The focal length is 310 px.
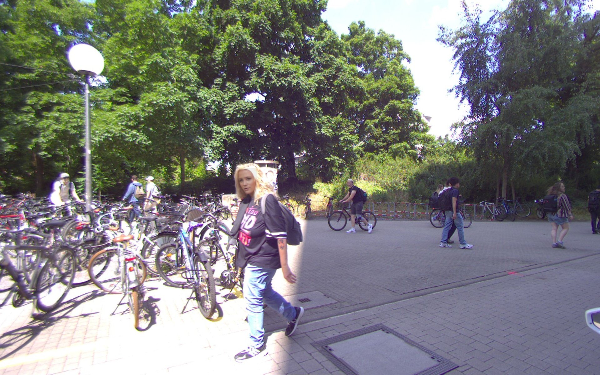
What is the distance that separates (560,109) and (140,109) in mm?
18800

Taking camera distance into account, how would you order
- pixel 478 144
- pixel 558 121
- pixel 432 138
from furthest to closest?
1. pixel 432 138
2. pixel 478 144
3. pixel 558 121

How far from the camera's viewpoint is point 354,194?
1029 centimetres

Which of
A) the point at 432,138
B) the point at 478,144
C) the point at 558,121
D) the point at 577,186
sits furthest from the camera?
the point at 432,138

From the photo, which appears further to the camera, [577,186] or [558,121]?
[577,186]

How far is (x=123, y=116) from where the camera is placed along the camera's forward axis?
14565 millimetres

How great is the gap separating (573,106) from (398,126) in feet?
52.4

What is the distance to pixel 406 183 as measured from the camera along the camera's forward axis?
1994 centimetres

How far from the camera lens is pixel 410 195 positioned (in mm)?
17807

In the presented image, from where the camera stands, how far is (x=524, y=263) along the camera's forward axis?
6304 mm

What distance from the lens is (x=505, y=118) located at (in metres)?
14.4

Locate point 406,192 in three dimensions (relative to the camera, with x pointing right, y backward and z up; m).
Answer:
(6.10, -18.07, -0.12)

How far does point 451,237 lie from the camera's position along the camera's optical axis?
7.99m

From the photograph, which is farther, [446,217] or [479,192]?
[479,192]

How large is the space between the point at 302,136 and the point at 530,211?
45.3 ft

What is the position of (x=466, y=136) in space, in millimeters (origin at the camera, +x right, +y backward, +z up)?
(9951, -18704, 3116)

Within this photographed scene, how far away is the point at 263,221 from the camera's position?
106 inches

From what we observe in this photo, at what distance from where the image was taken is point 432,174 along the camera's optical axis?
19.4 meters

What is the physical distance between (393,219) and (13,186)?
3179cm

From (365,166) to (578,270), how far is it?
53.1 feet

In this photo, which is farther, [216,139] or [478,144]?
[478,144]

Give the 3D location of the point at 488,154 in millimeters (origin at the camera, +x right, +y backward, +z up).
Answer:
(9653, -15941, 1776)

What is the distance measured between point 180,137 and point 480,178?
15.2 meters
